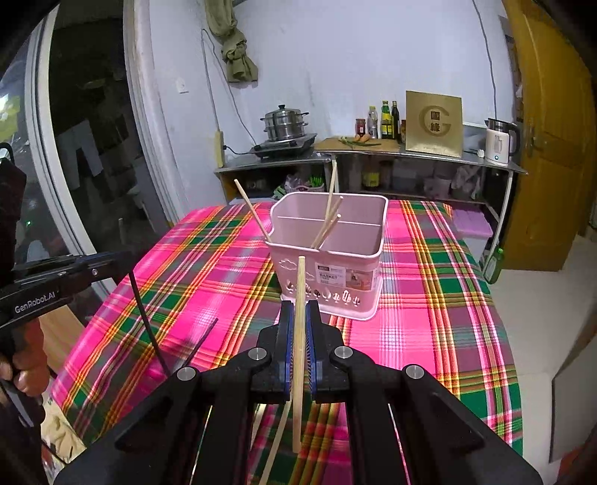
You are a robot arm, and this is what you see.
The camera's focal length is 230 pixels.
The surface at x=111, y=165 sits 84.2 inches from the camera.
The surface at x=412, y=265 is at a depth of 14.3 inches.
From the lens, the surface at x=478, y=147 is about 36.0 inches away.
Seen from the camera, the surface at x=161, y=190 lies at a depth of 45.7 inches.
The depth of the surface at x=321, y=157 is 43.4 inches.
The camera depth at the surface at x=336, y=249 is 11.8 inches.
